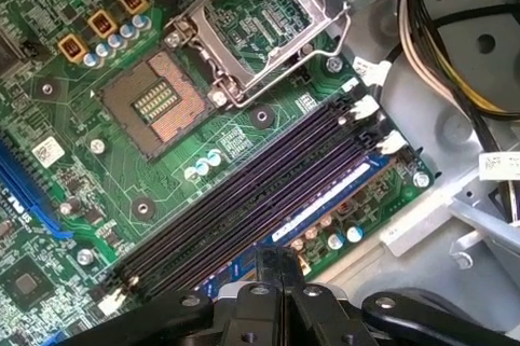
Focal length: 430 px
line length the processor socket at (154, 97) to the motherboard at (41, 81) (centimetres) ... 5.7
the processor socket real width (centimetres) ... 4.1
